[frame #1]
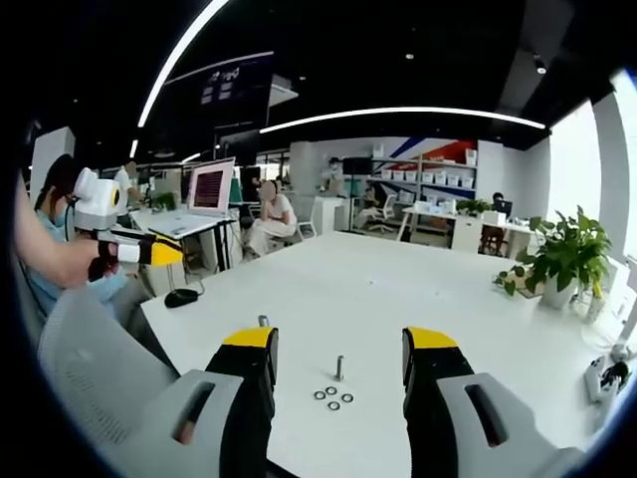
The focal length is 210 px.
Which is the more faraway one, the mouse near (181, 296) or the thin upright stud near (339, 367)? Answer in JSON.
{"value": "mouse"}
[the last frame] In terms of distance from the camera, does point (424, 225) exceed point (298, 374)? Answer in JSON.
{"value": true}
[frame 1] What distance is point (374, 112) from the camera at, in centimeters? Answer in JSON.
{"value_cm": 336.3}
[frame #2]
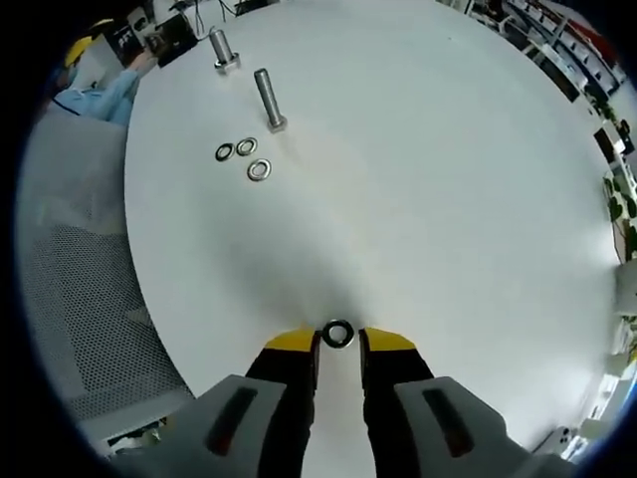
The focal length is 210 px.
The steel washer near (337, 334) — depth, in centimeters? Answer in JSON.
{"value_cm": 12.3}
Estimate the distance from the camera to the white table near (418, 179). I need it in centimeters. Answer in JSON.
{"value_cm": 14.5}
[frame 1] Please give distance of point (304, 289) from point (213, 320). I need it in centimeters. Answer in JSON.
{"value_cm": 28.5}
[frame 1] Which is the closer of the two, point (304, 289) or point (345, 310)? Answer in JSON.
{"value": "point (345, 310)"}
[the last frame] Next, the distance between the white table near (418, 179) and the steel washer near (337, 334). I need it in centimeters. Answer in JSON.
{"value_cm": 12.3}
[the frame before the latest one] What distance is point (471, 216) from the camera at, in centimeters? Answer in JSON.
{"value_cm": 273.7}
